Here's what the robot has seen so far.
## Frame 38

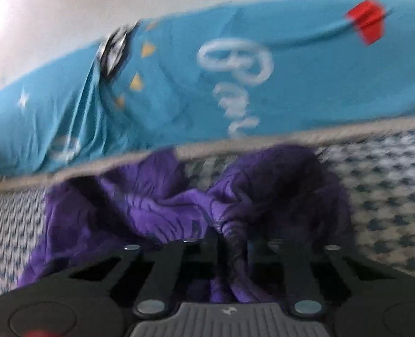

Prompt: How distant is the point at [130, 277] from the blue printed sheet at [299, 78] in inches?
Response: 11.3

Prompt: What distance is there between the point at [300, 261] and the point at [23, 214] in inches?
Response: 16.1

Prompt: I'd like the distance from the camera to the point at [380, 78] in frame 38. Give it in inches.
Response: 10.6

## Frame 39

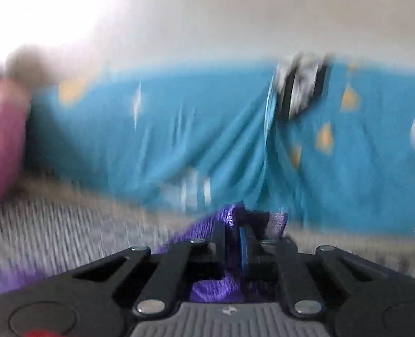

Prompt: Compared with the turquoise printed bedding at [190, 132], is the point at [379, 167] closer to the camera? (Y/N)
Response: Y

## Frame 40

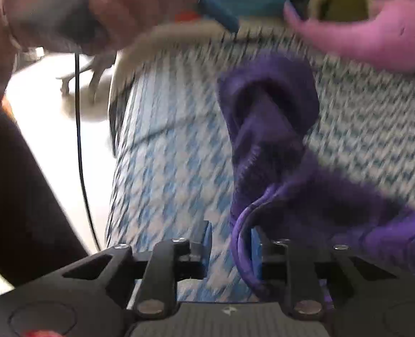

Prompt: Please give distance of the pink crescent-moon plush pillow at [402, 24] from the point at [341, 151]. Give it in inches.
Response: 9.8

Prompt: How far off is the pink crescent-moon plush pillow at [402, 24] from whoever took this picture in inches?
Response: 10.6

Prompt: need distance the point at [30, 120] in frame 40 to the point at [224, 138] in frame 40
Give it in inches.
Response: 60.3

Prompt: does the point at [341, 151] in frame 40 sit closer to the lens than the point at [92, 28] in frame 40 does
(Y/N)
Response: N

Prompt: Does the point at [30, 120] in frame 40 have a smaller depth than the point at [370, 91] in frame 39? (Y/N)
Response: N

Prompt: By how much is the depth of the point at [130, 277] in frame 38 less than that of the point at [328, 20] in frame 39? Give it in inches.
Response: 7.8

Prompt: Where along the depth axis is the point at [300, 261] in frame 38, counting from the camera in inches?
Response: 3.1

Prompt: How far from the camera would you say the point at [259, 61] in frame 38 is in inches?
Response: 11.5

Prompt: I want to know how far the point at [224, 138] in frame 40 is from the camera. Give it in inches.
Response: 10.1

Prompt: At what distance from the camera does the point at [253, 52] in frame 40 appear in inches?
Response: 14.4

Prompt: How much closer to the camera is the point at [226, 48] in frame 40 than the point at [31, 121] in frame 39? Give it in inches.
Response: 3.2

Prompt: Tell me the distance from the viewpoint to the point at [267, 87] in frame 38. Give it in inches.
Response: 11.9

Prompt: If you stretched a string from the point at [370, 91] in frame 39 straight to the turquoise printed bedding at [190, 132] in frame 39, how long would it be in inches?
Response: 7.7

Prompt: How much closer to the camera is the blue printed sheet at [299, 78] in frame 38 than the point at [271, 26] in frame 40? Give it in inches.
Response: 5.0

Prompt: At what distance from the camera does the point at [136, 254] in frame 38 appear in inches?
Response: 3.3

